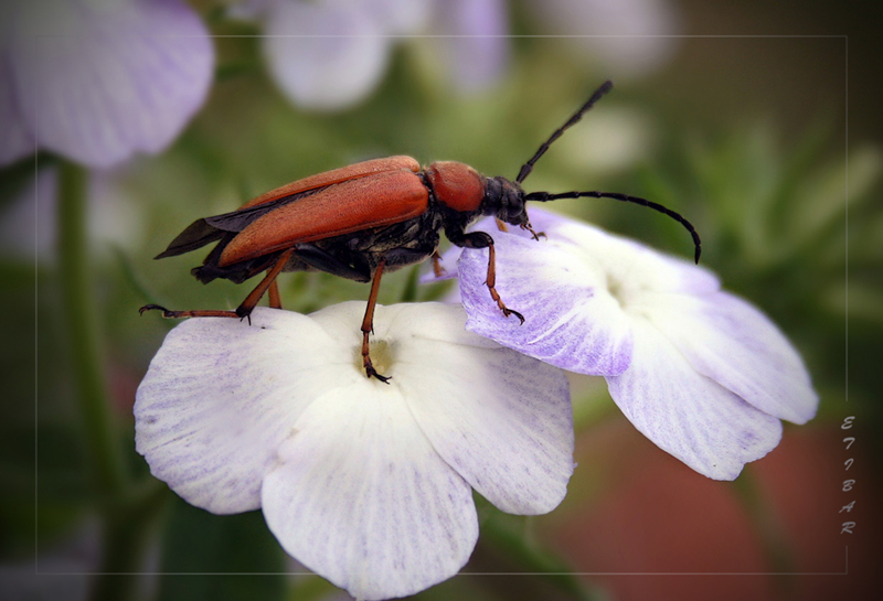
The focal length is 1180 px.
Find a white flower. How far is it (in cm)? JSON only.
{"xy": [644, 337], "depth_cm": 5.9}
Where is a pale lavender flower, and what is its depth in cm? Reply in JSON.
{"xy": [357, 435], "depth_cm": 5.2}
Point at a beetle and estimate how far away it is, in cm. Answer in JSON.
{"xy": [370, 226], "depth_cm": 5.9}
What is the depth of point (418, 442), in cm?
5.3
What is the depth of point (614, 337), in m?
0.057
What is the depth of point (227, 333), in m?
0.055
